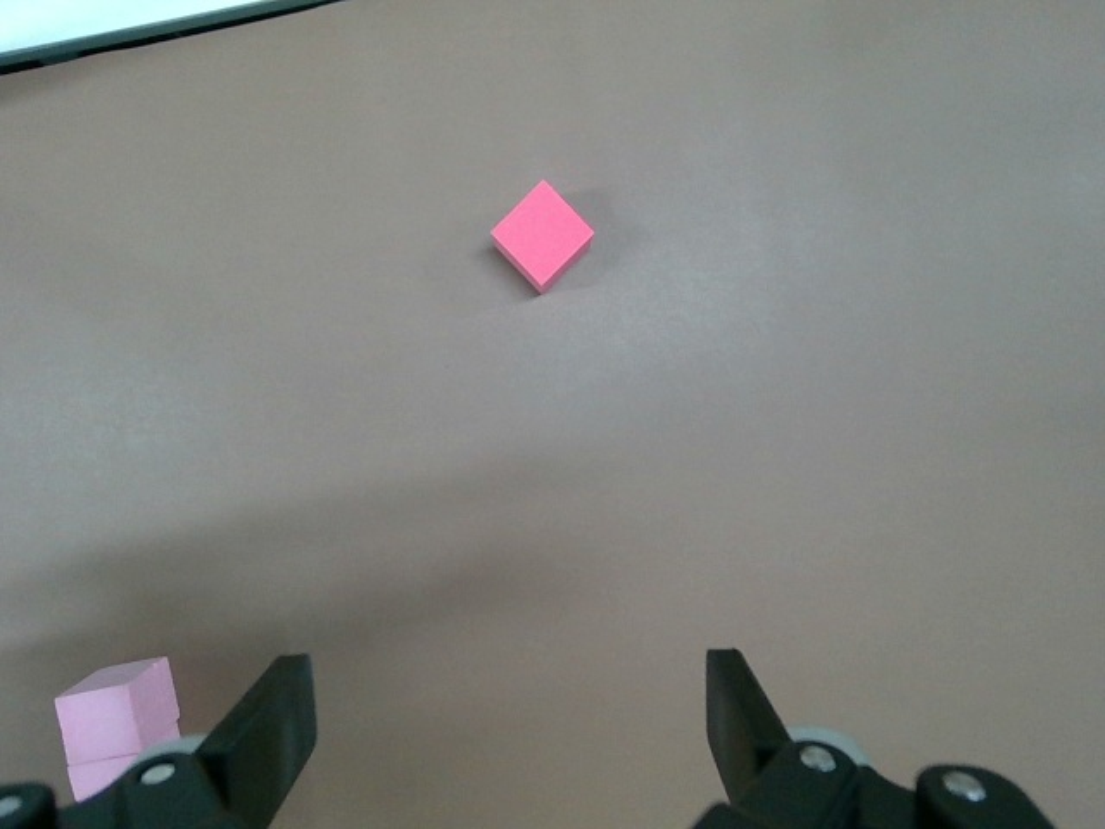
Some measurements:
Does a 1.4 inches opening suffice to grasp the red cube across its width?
no
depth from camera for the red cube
approx. 20.6 inches
